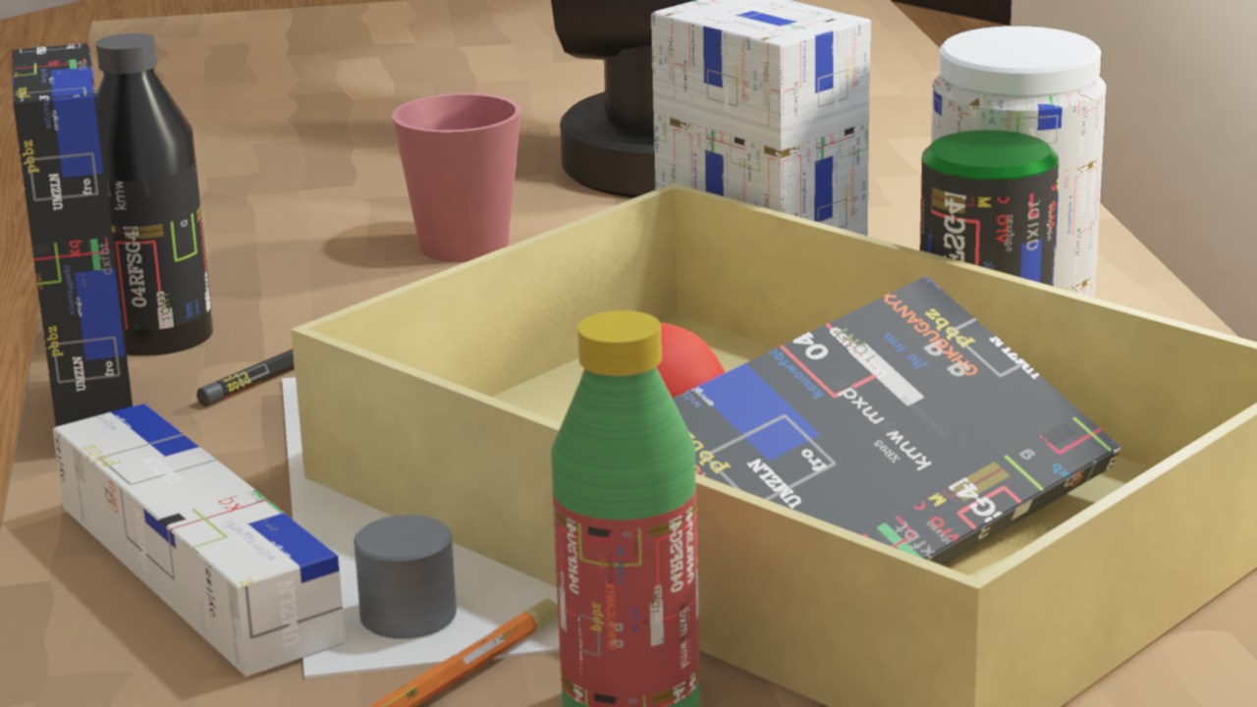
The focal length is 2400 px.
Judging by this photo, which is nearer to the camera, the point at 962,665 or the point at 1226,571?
the point at 962,665

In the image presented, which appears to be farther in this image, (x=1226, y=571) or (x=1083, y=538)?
(x=1226, y=571)

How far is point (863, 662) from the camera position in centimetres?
90.3

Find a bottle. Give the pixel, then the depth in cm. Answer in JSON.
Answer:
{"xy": [152, 201], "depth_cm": 123.6}

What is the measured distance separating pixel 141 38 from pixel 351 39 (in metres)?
0.60

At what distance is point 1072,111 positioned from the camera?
119.3cm

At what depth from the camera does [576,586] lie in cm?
88.5

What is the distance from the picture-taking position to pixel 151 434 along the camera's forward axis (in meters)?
1.07

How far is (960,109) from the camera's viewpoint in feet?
3.94

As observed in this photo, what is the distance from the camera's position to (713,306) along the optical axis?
4.154ft

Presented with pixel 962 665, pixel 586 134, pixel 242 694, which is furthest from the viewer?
pixel 586 134

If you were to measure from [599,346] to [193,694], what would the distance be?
23.1 centimetres

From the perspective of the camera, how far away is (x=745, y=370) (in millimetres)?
1048

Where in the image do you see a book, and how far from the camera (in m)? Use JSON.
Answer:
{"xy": [897, 427], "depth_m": 1.039}

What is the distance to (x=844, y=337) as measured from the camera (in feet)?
3.52

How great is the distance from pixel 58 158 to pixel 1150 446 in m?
0.52

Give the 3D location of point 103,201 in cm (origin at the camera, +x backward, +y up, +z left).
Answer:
(-111.1, 7.0, 24.3)

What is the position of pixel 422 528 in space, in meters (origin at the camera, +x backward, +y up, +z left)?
(-0.988, -0.072, 0.085)

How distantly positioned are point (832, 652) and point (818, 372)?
0.18 metres
